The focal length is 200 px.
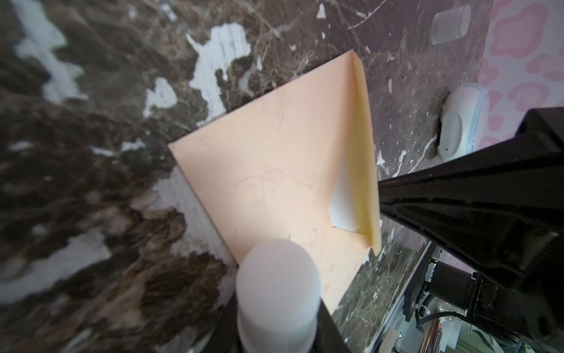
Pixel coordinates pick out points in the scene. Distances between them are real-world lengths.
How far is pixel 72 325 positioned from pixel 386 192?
14.9 centimetres

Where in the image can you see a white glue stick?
(278,275)

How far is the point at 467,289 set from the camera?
0.333m

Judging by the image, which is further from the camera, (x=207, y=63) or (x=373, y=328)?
(x=373, y=328)

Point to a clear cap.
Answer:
(448,26)

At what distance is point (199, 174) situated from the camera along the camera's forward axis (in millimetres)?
72

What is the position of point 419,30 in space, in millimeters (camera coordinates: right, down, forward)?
(131, -123, 179)

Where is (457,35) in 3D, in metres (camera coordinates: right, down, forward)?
(0.179, -0.128, 0.193)

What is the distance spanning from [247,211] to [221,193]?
0.016 meters

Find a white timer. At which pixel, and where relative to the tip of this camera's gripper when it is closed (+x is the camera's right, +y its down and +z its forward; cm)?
[460, 122], offset (24.4, -11.6, 16.3)

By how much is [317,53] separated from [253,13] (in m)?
0.039

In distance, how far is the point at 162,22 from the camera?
0.058 metres

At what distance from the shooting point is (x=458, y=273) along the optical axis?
0.351 metres

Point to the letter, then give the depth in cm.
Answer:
[344,207], 13.9 cm

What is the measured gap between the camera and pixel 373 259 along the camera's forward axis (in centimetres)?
20.9

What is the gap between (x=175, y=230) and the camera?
0.233ft

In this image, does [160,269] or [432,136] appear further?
[432,136]

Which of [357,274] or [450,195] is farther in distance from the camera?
[357,274]

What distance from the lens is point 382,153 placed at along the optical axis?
0.175 metres

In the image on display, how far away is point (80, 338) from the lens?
0.192ft

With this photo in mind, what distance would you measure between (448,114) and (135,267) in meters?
0.360
